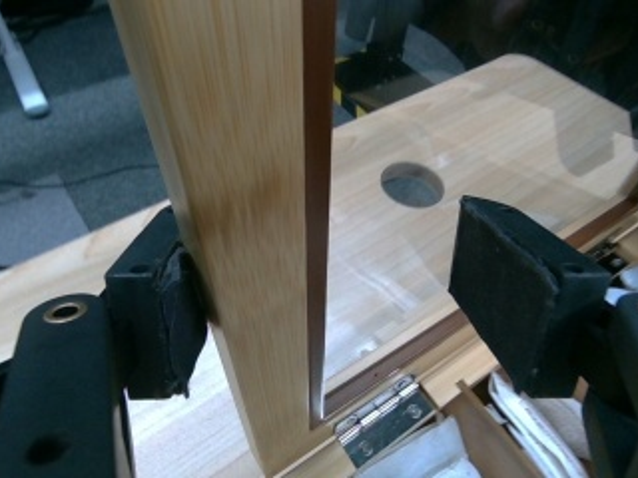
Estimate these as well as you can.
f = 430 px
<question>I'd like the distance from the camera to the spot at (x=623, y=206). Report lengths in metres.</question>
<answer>0.222 m</answer>
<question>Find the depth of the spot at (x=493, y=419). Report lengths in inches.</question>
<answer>6.3 in</answer>
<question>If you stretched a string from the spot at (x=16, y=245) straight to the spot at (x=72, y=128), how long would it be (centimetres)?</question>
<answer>44.9 cm</answer>
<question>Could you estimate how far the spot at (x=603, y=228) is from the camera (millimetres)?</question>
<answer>218 mm</answer>
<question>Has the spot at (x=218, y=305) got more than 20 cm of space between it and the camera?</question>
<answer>no</answer>
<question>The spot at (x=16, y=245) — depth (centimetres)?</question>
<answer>104.0 cm</answer>
